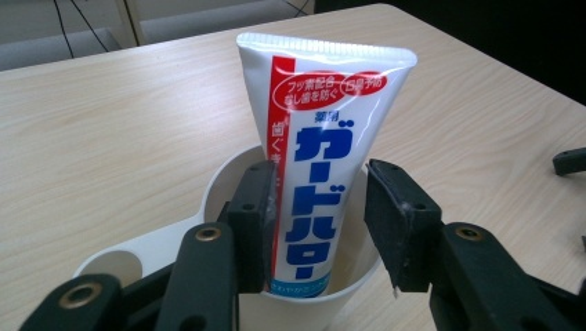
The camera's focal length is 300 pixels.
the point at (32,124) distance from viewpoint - 26.5 centimetres
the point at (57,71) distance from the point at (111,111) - 9.9 centimetres
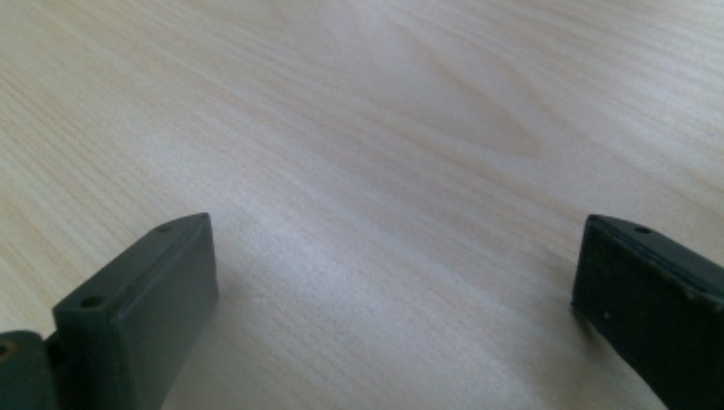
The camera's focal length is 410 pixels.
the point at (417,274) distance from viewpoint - 10.3 centimetres
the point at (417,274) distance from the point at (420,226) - 1.3 centimetres
